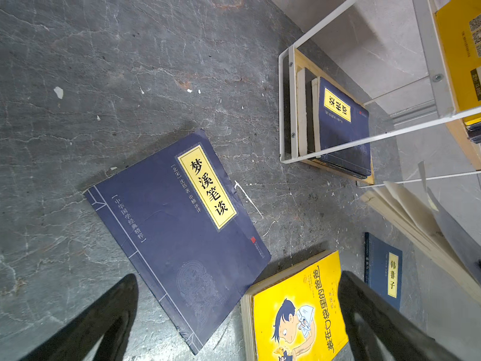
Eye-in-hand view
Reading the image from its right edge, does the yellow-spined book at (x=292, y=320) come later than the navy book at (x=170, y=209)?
No

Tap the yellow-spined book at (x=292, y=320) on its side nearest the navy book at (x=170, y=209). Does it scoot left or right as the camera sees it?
Right

